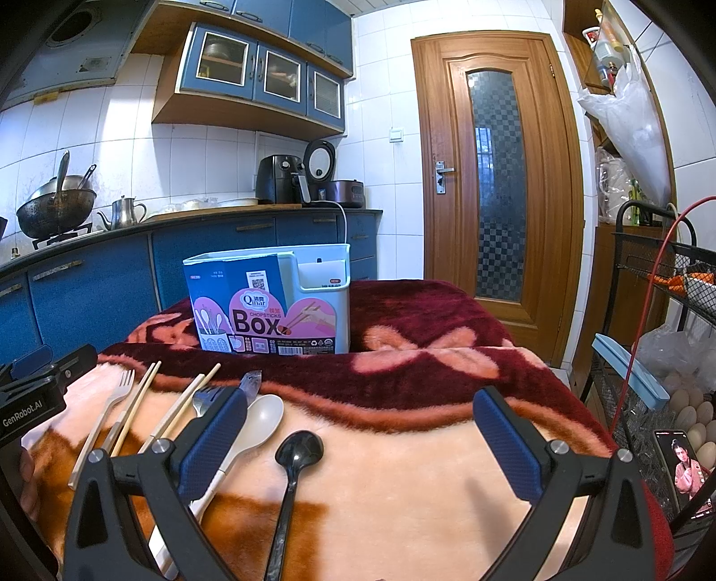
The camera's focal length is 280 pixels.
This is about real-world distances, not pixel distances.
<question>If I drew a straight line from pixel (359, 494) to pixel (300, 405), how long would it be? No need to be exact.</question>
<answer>94 mm</answer>
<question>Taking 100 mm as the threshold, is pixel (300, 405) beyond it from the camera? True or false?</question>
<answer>true</answer>
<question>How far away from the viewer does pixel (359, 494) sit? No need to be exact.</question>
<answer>124 mm</answer>
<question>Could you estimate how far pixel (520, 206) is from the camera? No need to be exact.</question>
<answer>1126 mm</answer>
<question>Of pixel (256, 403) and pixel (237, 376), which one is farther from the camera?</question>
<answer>pixel (237, 376)</answer>
